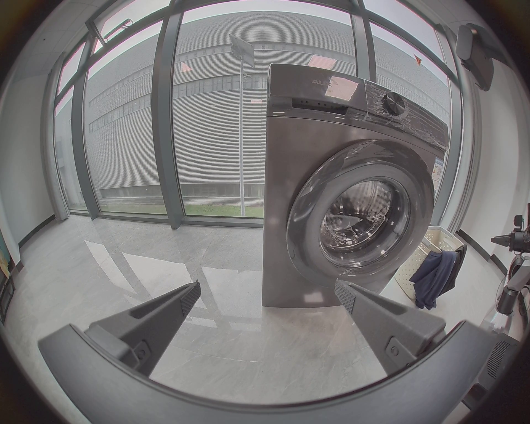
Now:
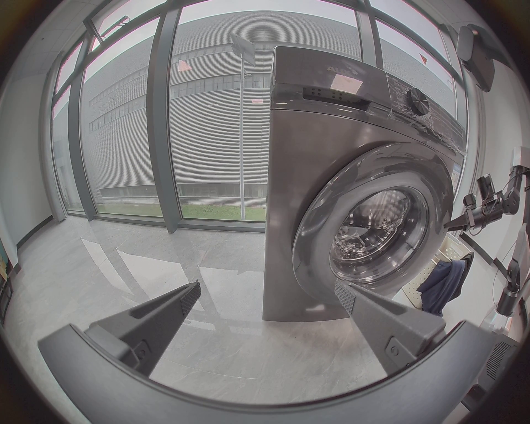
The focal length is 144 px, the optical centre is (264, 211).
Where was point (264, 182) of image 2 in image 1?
[262, 182]
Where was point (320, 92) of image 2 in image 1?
[308, 101]
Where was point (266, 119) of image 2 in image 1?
[264, 119]
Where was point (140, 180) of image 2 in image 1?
[141, 180]
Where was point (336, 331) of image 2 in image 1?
[332, 318]
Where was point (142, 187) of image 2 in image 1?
[142, 188]
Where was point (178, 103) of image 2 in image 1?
[181, 105]
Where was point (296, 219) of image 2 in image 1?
[289, 207]
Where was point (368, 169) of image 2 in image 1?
[347, 163]
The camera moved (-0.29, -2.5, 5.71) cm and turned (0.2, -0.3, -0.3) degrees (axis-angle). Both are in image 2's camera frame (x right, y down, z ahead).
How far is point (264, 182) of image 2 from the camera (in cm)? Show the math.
In image 1: (262, 182)
Lens distortion: small
With the camera's turn undone = (262, 182) rotated by (-0.2, 0.3, 0.3) degrees = (263, 183)
Disparity in x = 263 - 264 = -1 px, too small to triangulate
Estimated depth: about 103.3 cm
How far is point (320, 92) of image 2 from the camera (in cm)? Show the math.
In image 1: (308, 101)
Lens distortion: too large to triangulate
Estimated depth: about 17.7 cm
